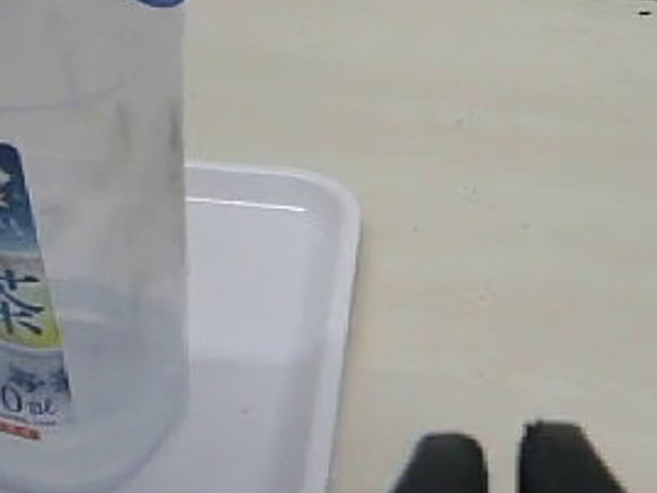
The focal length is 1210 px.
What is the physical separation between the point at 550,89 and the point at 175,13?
0.336 m

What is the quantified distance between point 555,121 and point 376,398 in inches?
8.16

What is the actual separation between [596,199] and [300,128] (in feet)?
0.437

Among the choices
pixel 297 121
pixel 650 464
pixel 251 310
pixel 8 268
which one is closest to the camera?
pixel 8 268

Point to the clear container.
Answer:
(42,187)

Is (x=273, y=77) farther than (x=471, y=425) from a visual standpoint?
Yes

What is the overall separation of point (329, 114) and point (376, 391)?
181 millimetres

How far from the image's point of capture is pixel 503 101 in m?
0.564

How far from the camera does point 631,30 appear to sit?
2.081ft

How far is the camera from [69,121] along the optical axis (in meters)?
0.267

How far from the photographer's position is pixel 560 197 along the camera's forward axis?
19.62 inches

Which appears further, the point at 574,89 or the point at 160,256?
the point at 574,89

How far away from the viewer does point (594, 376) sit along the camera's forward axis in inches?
16.11

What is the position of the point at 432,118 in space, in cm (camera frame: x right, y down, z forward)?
(4.7, -5.8, 54.5)

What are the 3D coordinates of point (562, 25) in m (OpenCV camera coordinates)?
(0.125, -0.118, 0.635)

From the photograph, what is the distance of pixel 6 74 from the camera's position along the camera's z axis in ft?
0.831

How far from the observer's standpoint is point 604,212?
0.492 metres

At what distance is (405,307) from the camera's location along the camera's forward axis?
434 millimetres
